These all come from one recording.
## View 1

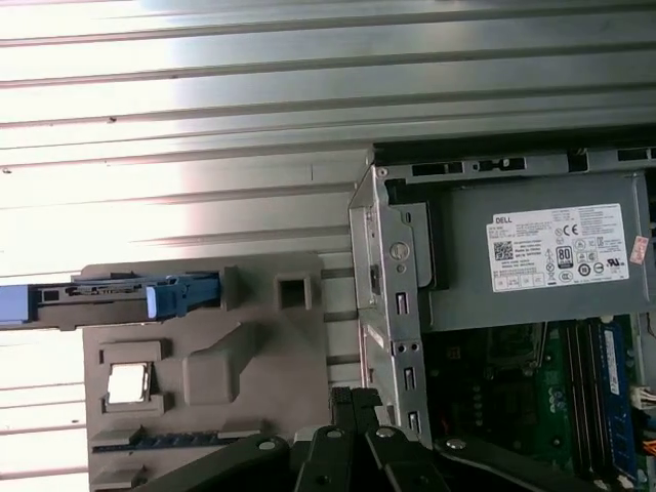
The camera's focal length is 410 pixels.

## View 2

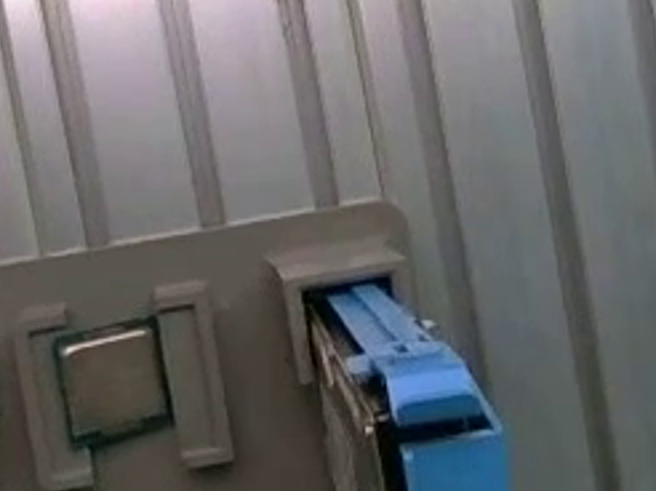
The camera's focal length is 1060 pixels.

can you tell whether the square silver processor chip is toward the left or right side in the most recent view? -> Left.
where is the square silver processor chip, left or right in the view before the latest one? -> Left.
